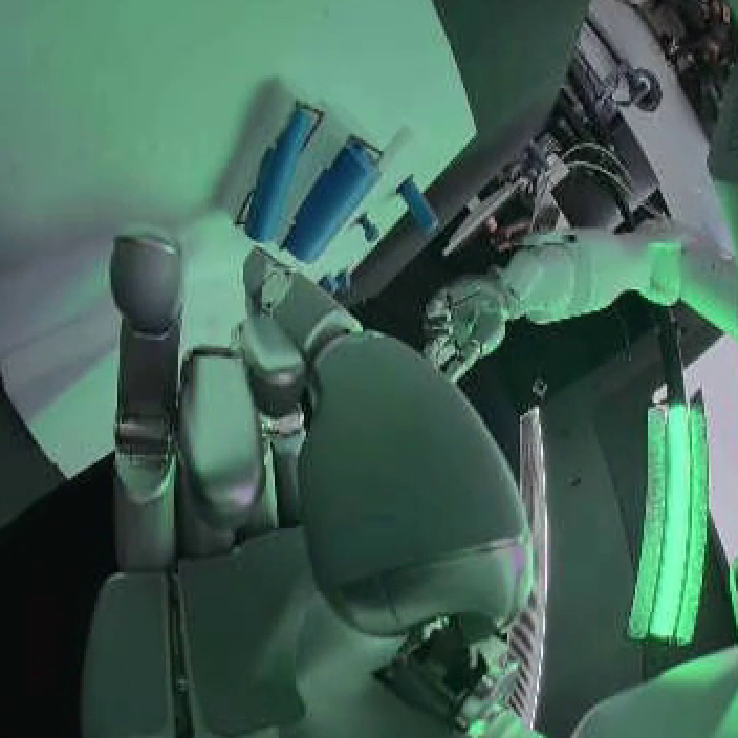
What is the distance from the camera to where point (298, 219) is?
0.15 metres

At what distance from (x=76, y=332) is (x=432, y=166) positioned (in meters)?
0.33

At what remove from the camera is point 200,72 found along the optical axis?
0.198 feet

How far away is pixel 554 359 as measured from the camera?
2567mm

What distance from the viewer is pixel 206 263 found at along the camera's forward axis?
14.2cm

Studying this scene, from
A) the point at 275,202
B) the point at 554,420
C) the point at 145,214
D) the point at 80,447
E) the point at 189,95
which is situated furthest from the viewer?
the point at 554,420

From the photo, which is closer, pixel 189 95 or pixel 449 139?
pixel 189 95

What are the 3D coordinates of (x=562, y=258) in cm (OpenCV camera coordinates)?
(28.3, -12.2, 35.0)

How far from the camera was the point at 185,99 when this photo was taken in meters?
0.06

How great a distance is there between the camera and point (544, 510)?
1.92 meters

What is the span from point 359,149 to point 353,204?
24mm

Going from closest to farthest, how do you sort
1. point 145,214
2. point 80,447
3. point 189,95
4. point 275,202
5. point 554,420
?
1. point 189,95
2. point 145,214
3. point 275,202
4. point 80,447
5. point 554,420

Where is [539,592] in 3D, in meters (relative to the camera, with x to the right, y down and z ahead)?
(1.176, 1.169, 1.513)

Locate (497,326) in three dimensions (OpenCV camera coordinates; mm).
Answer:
(194, -50, 403)

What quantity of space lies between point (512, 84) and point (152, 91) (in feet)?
1.12

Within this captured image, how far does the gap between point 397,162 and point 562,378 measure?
304.7 cm

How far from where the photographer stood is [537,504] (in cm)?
200.0

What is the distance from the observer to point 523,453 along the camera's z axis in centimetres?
246.6

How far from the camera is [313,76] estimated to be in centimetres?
9.5

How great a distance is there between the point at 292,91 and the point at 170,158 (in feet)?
0.18

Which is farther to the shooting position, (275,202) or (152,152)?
(275,202)

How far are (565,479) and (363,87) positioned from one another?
2.54m
